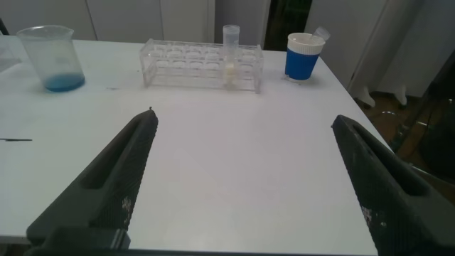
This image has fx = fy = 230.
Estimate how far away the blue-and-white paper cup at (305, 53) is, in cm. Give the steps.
True size: about 10.1 cm
Edge pixels: (303, 80), (307, 34)
Apparent size = sqrt((307 - 303)^2 + (80 - 34)^2) = 46 px
Distance from the camera = focal length * true size / apparent size = 230 * 10.1 / 46 = 50.5 cm
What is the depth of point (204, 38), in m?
1.085
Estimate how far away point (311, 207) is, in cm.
28.3
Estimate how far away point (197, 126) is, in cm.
38.7
